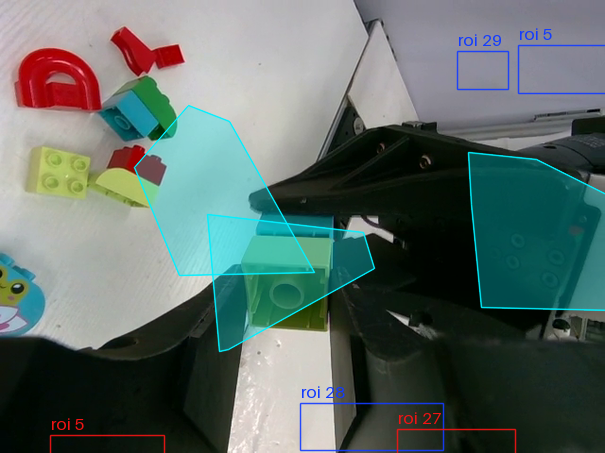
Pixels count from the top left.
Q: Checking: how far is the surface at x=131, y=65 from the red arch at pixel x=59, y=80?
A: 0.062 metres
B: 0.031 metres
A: A
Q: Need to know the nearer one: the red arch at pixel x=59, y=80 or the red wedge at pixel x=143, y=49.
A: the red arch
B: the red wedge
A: A
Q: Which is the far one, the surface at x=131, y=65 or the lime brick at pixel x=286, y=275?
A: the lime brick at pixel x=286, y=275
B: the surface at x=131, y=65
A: B
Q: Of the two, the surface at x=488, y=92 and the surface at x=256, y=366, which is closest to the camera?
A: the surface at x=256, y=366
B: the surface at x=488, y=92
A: A
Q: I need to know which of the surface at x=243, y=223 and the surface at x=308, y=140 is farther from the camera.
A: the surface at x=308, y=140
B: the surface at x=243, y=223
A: A
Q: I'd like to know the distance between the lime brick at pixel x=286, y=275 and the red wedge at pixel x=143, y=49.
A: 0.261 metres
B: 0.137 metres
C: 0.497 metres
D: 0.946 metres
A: A
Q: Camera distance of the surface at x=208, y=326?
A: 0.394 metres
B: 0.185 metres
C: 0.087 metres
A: C
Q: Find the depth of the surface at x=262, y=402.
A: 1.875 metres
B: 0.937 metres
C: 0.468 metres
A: C
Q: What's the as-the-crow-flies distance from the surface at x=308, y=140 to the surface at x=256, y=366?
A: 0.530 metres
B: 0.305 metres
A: B
